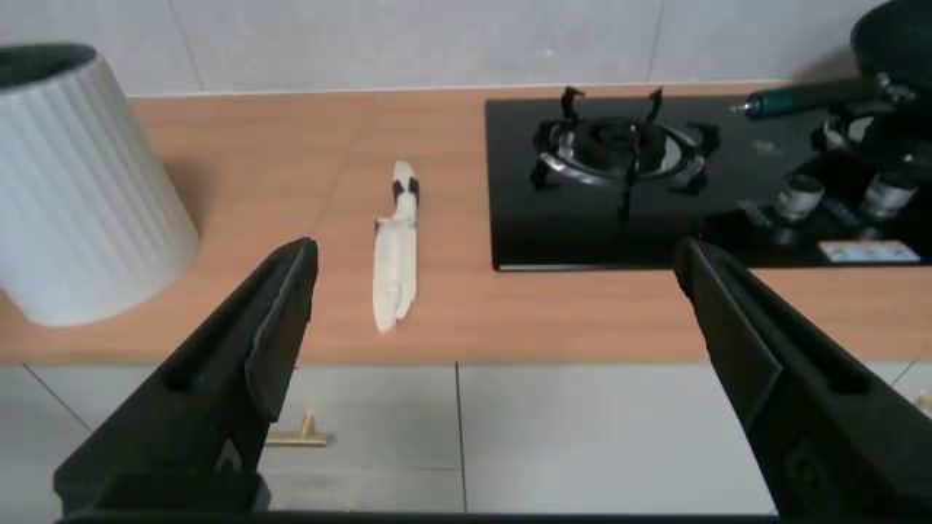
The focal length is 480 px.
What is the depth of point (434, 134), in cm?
62.6
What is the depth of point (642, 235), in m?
0.470
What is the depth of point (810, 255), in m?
0.450
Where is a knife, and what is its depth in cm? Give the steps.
Position in the image: (396, 227)
Endpoints: (374, 246), (415, 247)
Apparent span = √((415 - 374)² + (247 - 246)²) = 41 px
Physical span ≈ 3.9 cm
Depth = focal length × physical span / apparent span = 480 × 3.9 / 41 = 45.7 cm
